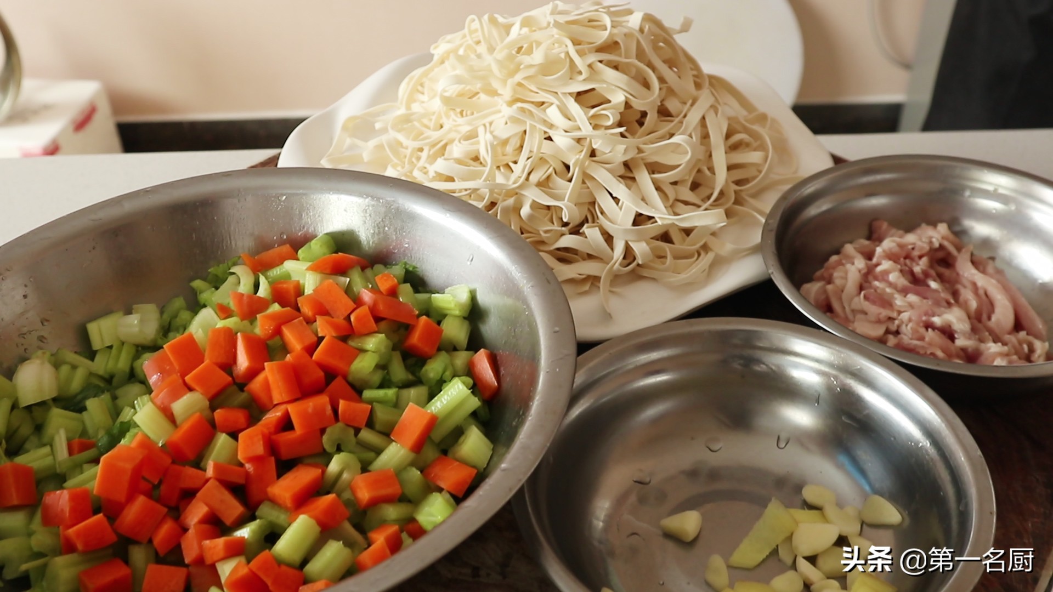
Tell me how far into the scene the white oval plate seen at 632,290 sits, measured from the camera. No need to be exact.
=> The depth is 23 inches.
